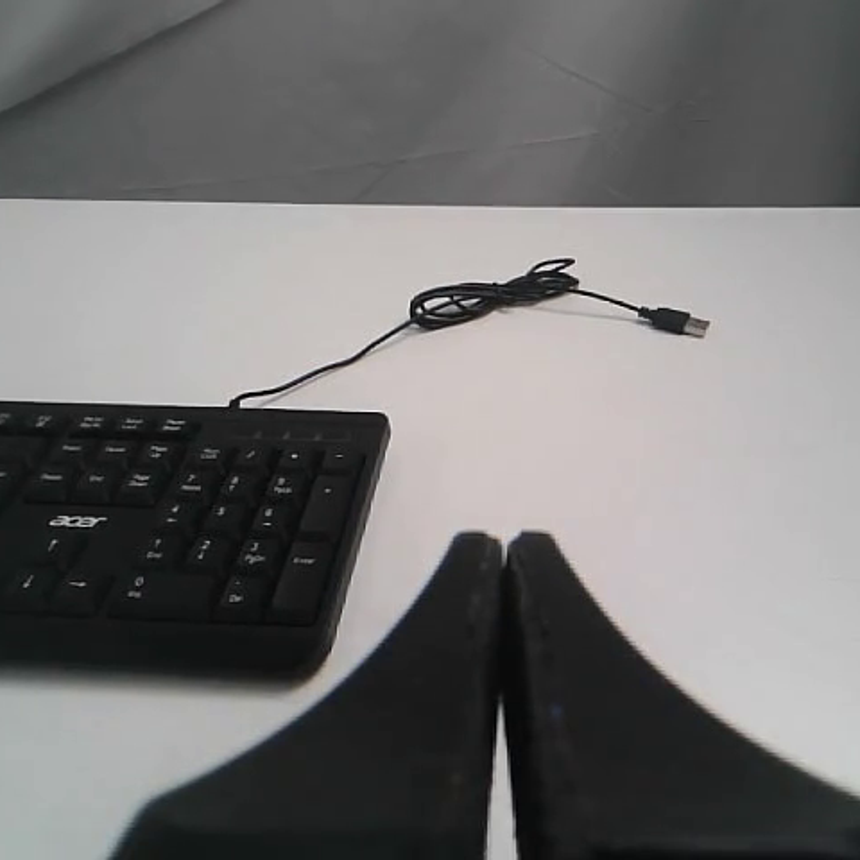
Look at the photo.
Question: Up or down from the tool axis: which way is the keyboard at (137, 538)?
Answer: Down

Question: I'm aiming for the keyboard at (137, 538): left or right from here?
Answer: Left

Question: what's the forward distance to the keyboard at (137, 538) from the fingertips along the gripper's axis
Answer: 19.6 cm

